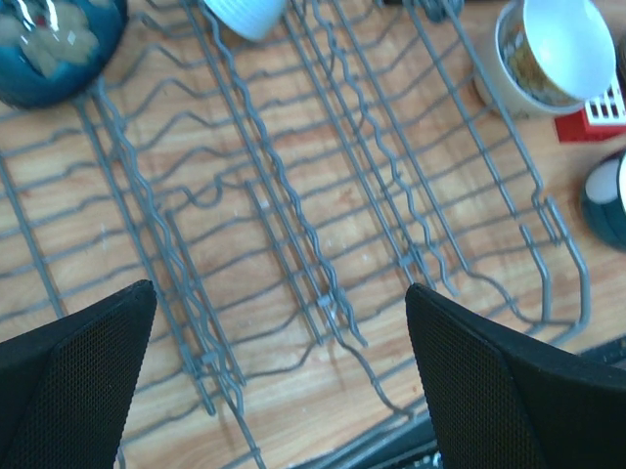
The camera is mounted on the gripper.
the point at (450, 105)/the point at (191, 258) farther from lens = The point at (450, 105).
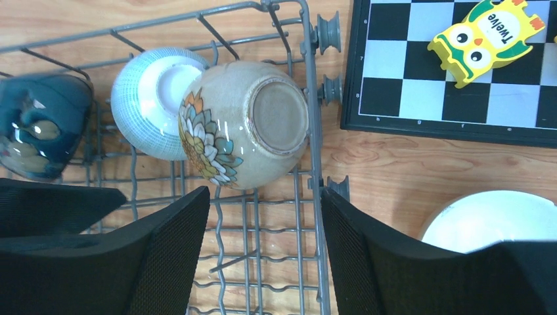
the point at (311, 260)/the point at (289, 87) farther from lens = The point at (311, 260).
